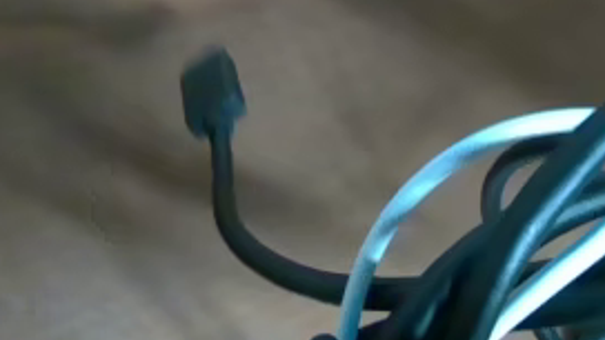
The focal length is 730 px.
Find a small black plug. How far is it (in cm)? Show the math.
Pixel: (212, 98)
Endpoints: (201, 56), (220, 131)
Size in pixels = √((220 - 201)² + (131 - 56)²) = 77 px
Physical size ≈ 2.6 cm
Distance from the camera = focal length · physical size / size in pixels = 730 · 2.6 / 77 = 24.6 cm
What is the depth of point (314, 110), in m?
0.25
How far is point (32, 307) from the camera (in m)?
0.20
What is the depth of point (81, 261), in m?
0.20
